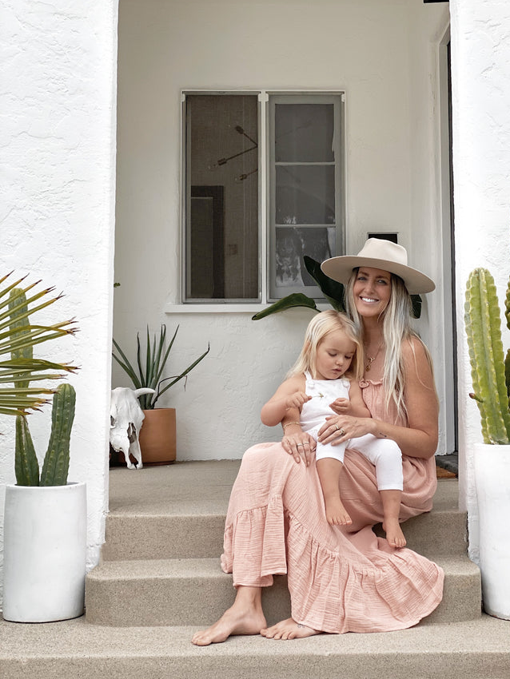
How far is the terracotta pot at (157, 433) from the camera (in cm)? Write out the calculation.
Endpoints: (158, 408), (157, 464)
True span: about 33.6 cm
Span in the image = sqrt((158 - 157)^2 + (464 - 408)^2) = 56 px
Focal length: about 860 px
Depth = focal length * true span / span in the image = 860 * 33.6 / 56 = 516.0 cm
